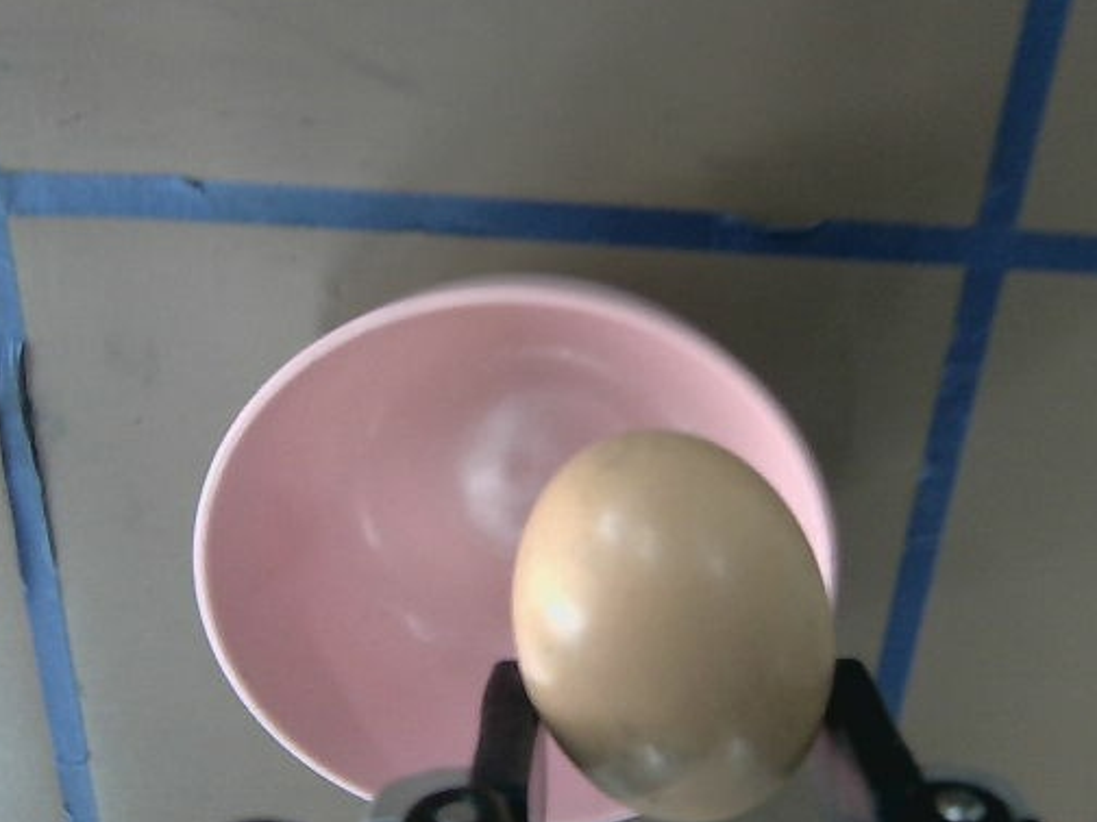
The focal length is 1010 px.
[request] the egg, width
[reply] I'd estimate 45 mm.
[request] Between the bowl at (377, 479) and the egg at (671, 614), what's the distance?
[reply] I'd say 127 mm.
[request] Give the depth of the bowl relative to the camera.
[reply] Around 245 mm.
